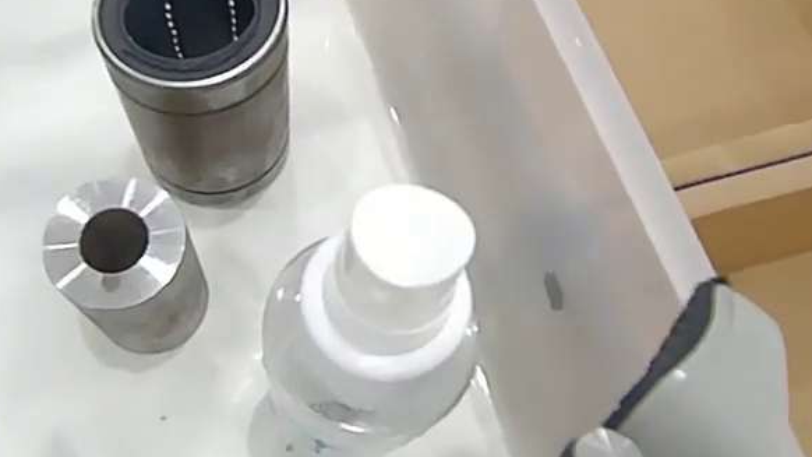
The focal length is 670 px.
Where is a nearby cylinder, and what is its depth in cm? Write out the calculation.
Position in the image: (122, 264)
Edges: (66, 297), (189, 236)
Apparent size = √((189 - 66)² + (297 - 236)²) = 137 px
Physical size ≈ 3.4 cm
Distance from the camera = focal length × physical size / apparent size = 670 × 3.4 / 137 = 16.6 cm
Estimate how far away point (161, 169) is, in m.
0.208
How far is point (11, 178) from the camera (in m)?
0.230
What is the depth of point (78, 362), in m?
0.211
